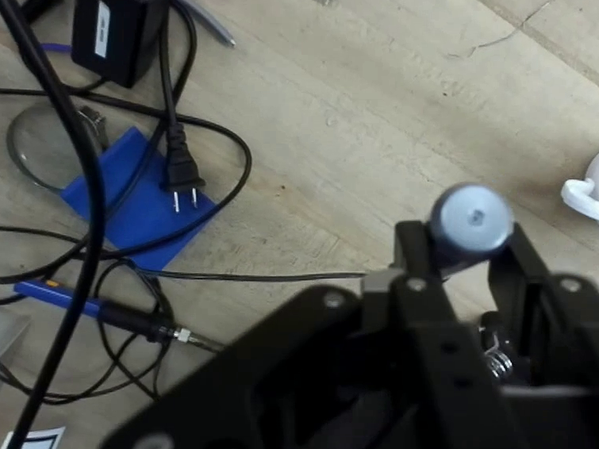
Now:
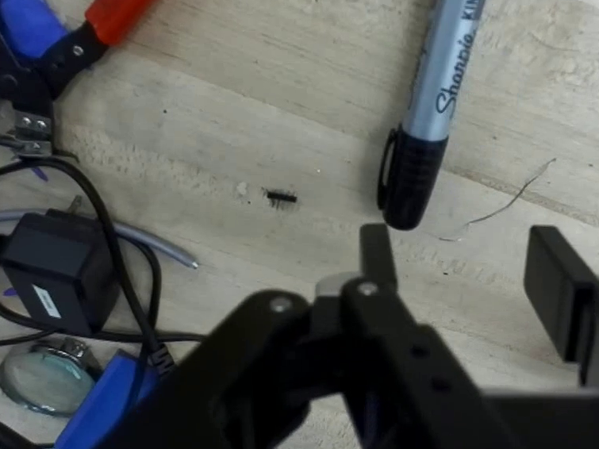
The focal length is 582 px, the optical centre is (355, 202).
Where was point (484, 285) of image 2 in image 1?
[474, 112]
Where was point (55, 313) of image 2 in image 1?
[102, 50]
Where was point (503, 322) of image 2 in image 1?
[481, 152]
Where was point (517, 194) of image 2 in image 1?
[518, 26]
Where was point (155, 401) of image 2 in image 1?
on the gripper
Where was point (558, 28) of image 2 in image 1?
out of view
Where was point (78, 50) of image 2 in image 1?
out of view
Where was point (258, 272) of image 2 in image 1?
[283, 65]
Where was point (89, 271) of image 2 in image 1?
[153, 2]
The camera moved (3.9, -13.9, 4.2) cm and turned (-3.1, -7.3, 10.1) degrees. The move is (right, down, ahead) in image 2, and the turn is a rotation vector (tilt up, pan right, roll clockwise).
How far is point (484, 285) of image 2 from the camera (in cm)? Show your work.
Same point in image 1: (474, 112)
Lens distortion: small
Without the rotation = (474, 112) rotated by (3.1, 7.3, -10.1) degrees = (534, 49)
Parallax in y = 49 - 285 = -236 px
Pixels from centre = 49 - 202 = -153 px
Depth = (focal length * move down - pixels from centre * move ahead) / parallax = (582 * (-13.9) - (-153) * 4.2) / (-236) = (-8089.8 - (-642.6)) / (-236) = -7447.2 / (-236) = 31.6 cm
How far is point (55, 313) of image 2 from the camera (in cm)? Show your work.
Same point in image 1: (102, 50)
Lens distortion: small
Without the rotation = (102, 50) rotated by (3.1, 7.3, -10.1) degrees = (159, 63)
Parallax in y = 63 - 313 = -250 px
Pixels from centre = 63 - 202 = -139 px
Depth = (focal length * move down - pixels from centre * move ahead) / parallax = (582 * (-13.9) - (-139) * 4.2) / (-250) = (-8089.8 - (-583.8)) / (-250) = -7506 / (-250) = 30.0 cm
